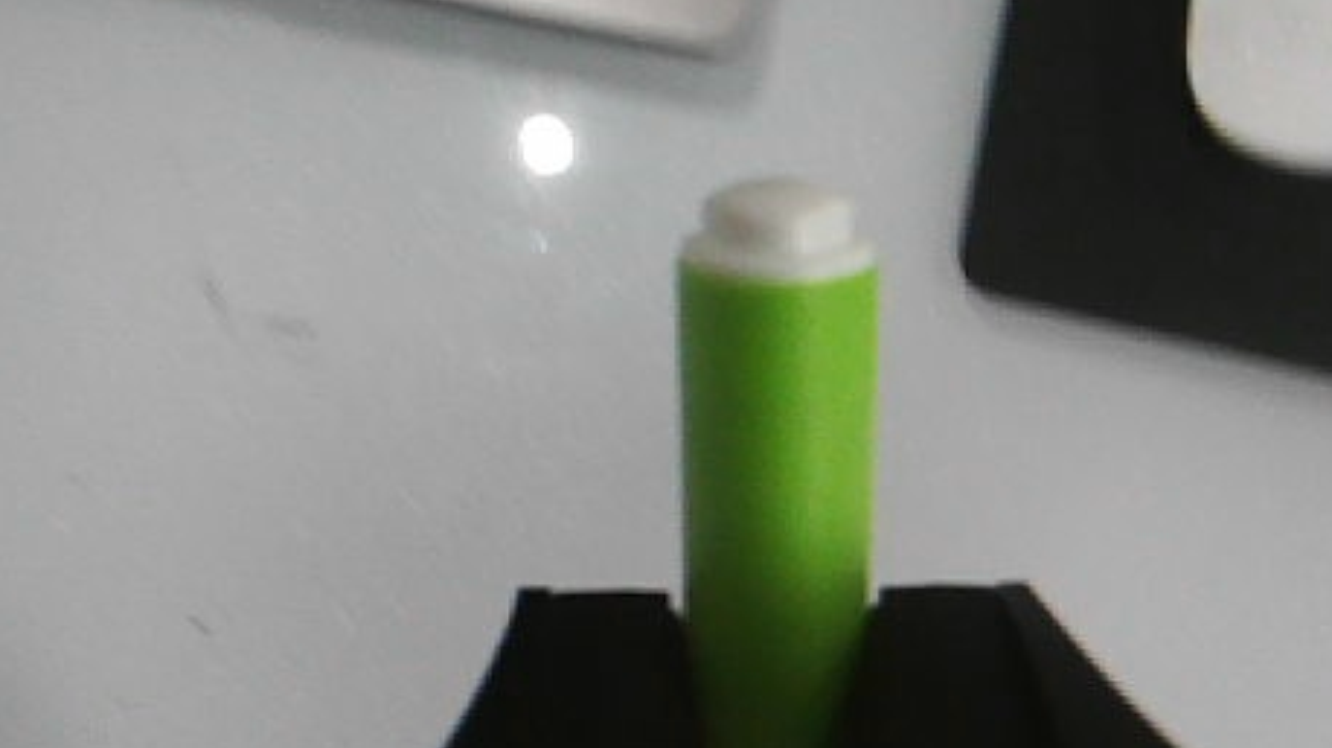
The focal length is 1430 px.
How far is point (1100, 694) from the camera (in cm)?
9.5
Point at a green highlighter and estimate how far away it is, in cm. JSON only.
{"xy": [777, 280], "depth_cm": 9.2}
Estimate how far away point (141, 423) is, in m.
0.330
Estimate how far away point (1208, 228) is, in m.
0.348
